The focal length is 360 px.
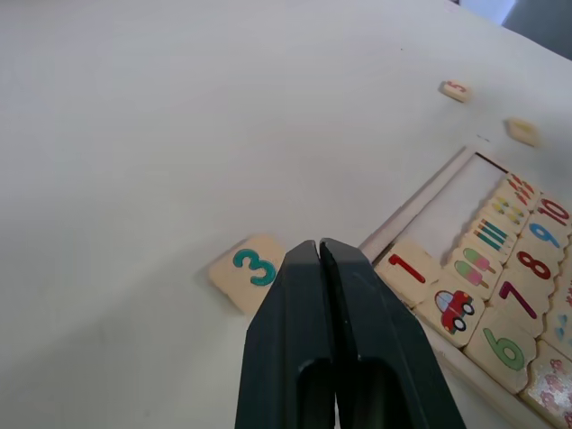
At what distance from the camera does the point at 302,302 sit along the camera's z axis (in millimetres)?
68

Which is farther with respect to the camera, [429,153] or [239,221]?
[429,153]

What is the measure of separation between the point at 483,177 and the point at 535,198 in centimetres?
4.1

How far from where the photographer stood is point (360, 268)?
0.257 feet

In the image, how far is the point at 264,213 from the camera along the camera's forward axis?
0.188 m

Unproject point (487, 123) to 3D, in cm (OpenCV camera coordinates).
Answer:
(19.6, -8.9, 33.9)

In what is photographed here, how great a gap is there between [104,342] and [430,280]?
0.497 ft

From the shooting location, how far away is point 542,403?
15.3 centimetres

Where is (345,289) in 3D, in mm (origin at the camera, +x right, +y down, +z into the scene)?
(12, 15, 71)

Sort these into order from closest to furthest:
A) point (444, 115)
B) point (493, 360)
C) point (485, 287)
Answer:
point (493, 360) < point (485, 287) < point (444, 115)

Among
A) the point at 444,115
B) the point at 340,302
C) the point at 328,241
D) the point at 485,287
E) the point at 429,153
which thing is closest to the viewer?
the point at 340,302

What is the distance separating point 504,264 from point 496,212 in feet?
0.156

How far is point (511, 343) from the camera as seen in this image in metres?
0.169

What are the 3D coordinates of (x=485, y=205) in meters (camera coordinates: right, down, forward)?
(0.137, -0.006, 0.241)

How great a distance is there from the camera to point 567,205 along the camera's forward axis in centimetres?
27.6

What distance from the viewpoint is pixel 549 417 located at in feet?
0.494

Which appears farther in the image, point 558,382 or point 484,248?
point 484,248

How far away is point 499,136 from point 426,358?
0.333 metres

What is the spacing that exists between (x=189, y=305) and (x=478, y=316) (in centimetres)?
14.0

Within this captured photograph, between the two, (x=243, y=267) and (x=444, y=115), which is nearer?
(x=243, y=267)

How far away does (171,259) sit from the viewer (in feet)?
0.510

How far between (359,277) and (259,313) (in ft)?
0.074

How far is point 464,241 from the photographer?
0.210 m
